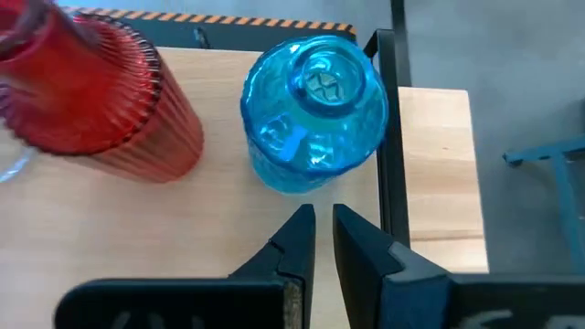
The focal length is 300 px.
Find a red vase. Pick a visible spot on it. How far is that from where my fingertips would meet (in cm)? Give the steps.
Where the fingertips would meet: at (327, 214), depth: about 10.9 cm
Red vase: at (94, 103), depth: about 9.8 cm
Forward = object depth - fingertip depth = 9.8 - 10.9 = -1.1 cm
Right of the fingertips: about -7.9 cm
Down from the fingertips: about -3.9 cm
Straight-line distance = sqrt(forward^2 + right^2 + down^2) = sqrt((-1.1)^2 + (-7.9)^2 + (-3.9)^2) = 8.9 cm
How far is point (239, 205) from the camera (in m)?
0.194
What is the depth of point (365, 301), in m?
0.072
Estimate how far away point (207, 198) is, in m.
0.193
